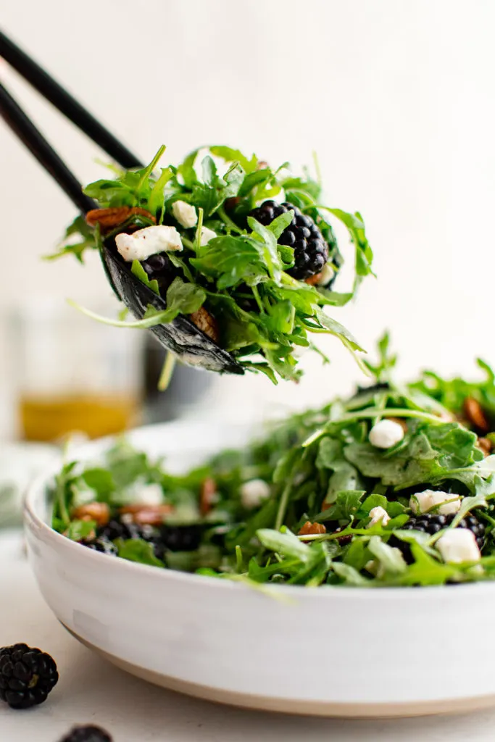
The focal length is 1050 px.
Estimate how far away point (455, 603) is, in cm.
27.1
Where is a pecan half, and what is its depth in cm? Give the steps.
Pixel: (114, 216)
Edge pixels: (86, 219), (151, 213)
Apparent span = √((151 - 86)² + (219 - 213)²) = 65 px
Physical span ≈ 2.1 cm
Depth = focal length × physical span / apparent span = 1050 × 2.1 / 65 = 33.9 cm
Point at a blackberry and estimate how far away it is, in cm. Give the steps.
Pixel: (436, 526)
Edge pixels: (389, 539), (483, 523)
Apparent span = √((483 - 389)² + (539 - 523)²) = 95 px
Physical span ≈ 2.9 cm
Depth = focal length × physical span / apparent span = 1050 × 2.9 / 95 = 32.1 cm
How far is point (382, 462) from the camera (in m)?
0.372
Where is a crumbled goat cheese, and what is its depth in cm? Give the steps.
Pixel: (148, 242)
Edge pixels: (117, 248), (180, 236)
Apparent span = √((180 - 117)² + (248 - 236)²) = 64 px
Physical span ≈ 2.0 cm
Depth = focal length × physical span / apparent span = 1050 × 2.0 / 64 = 32.8 cm
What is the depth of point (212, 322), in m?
0.340
